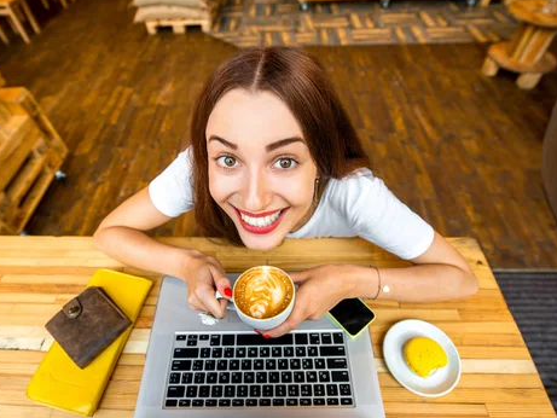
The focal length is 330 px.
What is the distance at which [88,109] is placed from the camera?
10.0 ft

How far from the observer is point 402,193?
2256mm

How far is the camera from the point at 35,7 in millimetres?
4805

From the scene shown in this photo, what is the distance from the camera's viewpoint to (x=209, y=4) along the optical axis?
13.1 ft

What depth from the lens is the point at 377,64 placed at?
134 inches

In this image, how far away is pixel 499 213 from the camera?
2142 millimetres

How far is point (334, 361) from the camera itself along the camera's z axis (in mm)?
695

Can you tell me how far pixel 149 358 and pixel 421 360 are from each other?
1.90 feet

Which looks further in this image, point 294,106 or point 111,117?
point 111,117

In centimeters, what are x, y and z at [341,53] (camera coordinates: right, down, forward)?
(66, -164, 355)

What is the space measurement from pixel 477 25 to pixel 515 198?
8.83 feet

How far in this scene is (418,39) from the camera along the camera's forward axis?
3.71 metres

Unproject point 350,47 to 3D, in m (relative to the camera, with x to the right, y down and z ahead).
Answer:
(0.78, -1.74, 3.62)

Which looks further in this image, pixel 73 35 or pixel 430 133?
pixel 73 35

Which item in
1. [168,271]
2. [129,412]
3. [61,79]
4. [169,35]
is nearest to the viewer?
[129,412]

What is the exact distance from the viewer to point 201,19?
391 centimetres

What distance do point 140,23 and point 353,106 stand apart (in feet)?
10.6

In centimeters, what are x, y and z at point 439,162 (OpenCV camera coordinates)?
(118, -34, 247)

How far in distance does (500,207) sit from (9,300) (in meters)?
2.54

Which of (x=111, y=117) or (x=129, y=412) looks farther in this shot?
(x=111, y=117)

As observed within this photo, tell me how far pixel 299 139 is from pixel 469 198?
1.97 metres

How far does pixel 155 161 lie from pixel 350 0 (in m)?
3.50

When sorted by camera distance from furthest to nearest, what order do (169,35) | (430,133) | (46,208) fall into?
(169,35) > (430,133) > (46,208)
